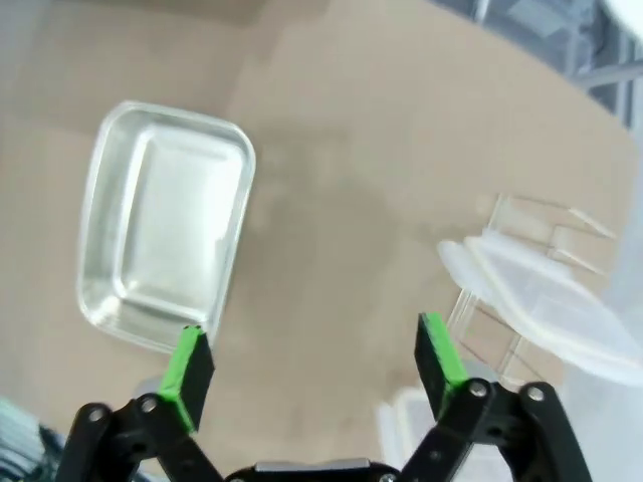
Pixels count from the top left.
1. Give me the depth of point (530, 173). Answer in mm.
~332 mm.
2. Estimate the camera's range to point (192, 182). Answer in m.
~0.307 m.
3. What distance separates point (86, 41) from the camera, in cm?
~27.1 cm.
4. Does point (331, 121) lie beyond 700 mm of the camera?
No.
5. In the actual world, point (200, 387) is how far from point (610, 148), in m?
~0.481 m.
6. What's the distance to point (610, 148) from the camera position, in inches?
~13.2 in.
